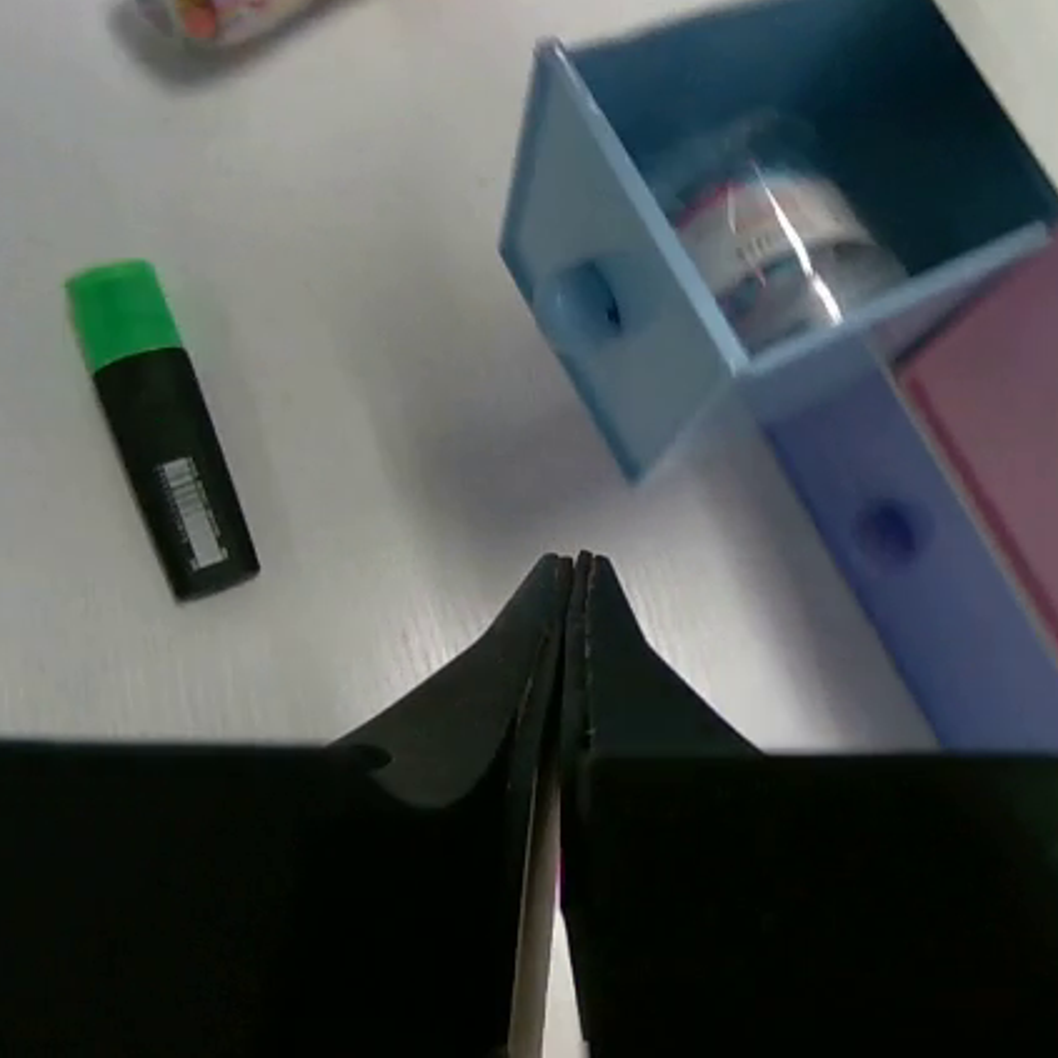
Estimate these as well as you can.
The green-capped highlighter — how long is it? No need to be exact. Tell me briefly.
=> Approximately 11 cm.
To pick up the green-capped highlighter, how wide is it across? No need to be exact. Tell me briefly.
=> Approximately 3 cm.
